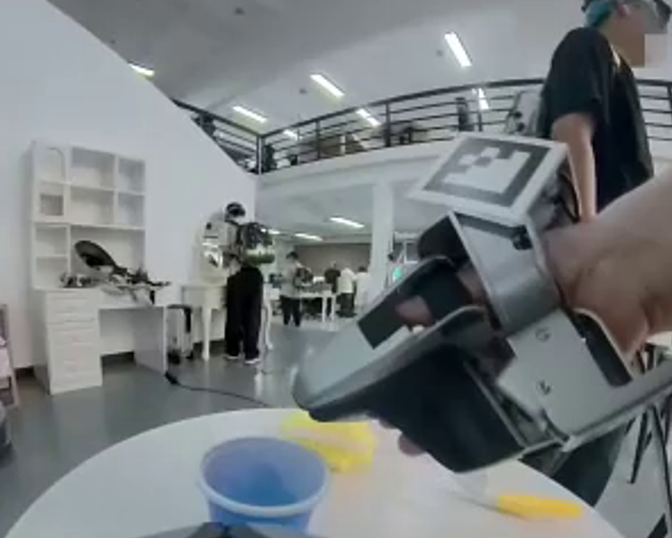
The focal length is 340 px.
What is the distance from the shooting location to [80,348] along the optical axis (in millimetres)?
1830

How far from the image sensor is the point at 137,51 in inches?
223.28

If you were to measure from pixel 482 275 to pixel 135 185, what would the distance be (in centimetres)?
313.2

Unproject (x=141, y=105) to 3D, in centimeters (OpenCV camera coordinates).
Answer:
(-163.3, -160.2, 280.3)

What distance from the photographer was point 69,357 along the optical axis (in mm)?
1752

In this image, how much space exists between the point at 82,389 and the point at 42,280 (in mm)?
893

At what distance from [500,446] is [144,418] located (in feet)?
6.50

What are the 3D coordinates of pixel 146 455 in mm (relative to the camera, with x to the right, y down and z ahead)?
(-177, 176, 259)

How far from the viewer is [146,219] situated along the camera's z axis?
2.70 m

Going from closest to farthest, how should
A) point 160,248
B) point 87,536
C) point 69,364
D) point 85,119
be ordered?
point 87,536
point 69,364
point 85,119
point 160,248

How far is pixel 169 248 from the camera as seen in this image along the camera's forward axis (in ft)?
9.95

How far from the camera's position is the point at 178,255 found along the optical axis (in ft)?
10.23

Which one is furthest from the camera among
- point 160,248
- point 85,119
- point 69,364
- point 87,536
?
point 160,248

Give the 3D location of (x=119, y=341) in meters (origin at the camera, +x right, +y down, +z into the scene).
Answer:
(-1.864, 0.568, 2.530)

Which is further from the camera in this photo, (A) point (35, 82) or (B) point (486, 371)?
(A) point (35, 82)

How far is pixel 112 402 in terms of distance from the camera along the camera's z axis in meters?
1.69

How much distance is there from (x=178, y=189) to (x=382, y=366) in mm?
3440

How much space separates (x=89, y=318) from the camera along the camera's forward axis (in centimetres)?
190.2

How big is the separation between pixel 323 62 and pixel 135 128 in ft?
15.09

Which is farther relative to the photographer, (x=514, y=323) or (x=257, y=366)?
(x=257, y=366)

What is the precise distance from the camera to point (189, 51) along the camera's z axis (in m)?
5.88

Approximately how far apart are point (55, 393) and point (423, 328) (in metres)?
2.47

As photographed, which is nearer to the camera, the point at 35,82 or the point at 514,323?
the point at 514,323
